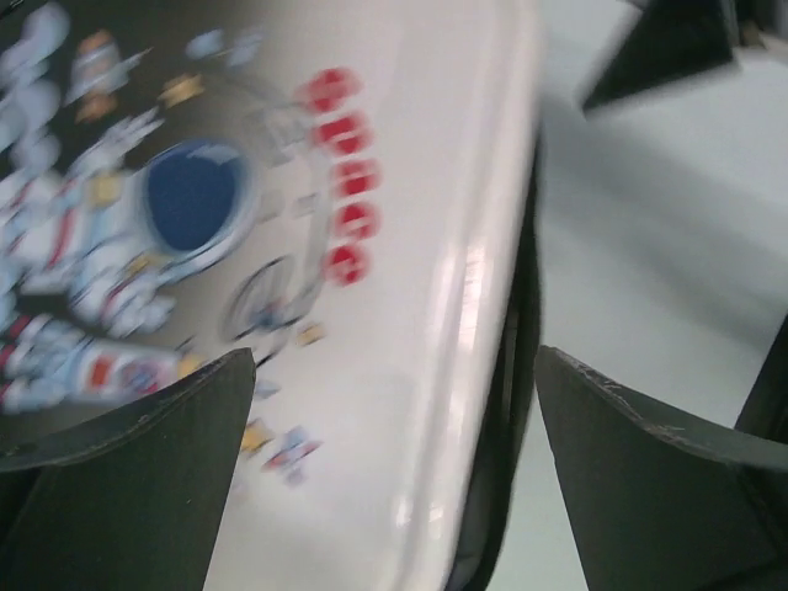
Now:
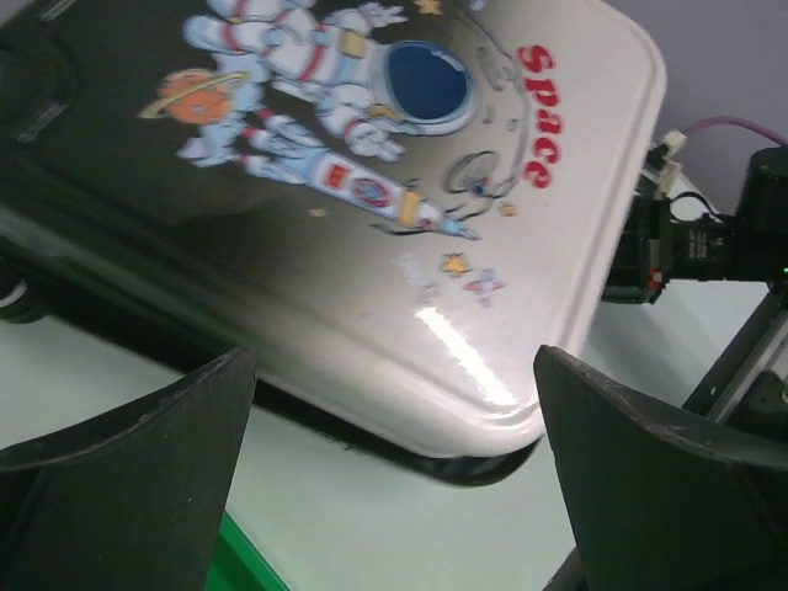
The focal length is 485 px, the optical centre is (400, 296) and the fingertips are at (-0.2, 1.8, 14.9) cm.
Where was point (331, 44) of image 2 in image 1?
[79, 202]
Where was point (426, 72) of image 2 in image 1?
[187, 184]
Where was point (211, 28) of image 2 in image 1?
out of view
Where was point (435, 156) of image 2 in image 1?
[210, 297]
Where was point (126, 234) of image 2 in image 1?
out of view
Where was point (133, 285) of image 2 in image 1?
out of view
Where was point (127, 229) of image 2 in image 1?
out of view
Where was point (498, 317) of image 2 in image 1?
[315, 492]
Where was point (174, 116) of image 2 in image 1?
out of view
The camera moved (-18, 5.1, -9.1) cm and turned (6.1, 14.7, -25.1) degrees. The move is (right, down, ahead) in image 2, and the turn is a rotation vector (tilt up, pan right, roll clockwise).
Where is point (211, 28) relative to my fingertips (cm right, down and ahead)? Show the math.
Match in image 1: out of view, so can't triangulate
Depth by eye ~ 29.2 cm
Right of the camera ~ -11.6 cm
Down from the camera ~ -16.3 cm
From the fingertips = (right, down, depth) - fingertips = (-11.6, -16.3, 29.2) - (-0.2, 1.8, 14.9) = (-11.4, -18.1, 14.3) cm
Between the fingers? no
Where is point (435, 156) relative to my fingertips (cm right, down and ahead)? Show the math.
Match in image 1: (210, 297)
Lens distortion: small
With the camera's turn undone = (210, 297) rotated by (-6.1, -14.7, 25.1) degrees = (61, 229)
Parallax in x = 61 - 435 = -374 px
Pixels from centre = 61 - 400 = -339 px
Depth = (focal length * move right - pixels from centre * move ahead) / parallax = (485 * (-18) - (-339) * (-9.1)) / (-374) = (-8730 - 3084.9) / (-374) = -11814.9 / (-374) = 31.6 cm
Right of the camera = (x - centre x) * depth / focal length = (435 - 400) * 31.6 / 485 = 2.3 cm
Down from the camera = (y - centre y) * depth / focal length = (156 - 296) * 31.6 / 485 = -9.1 cm
From the fingertips = (right, down, depth) - fingertips = (2.3, -9.1, 31.6) - (-0.2, 1.8, 14.9) = (2.5, -10.9, 16.7) cm
Between the fingers? no
